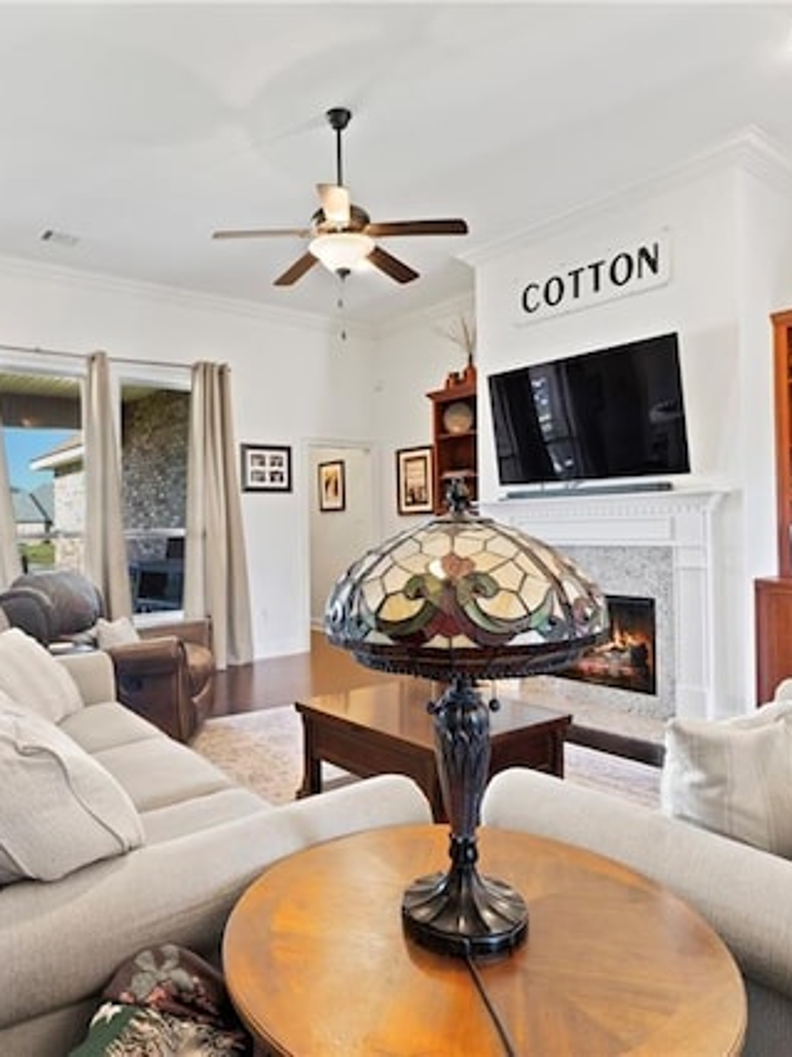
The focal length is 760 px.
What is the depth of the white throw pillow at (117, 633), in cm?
395.1
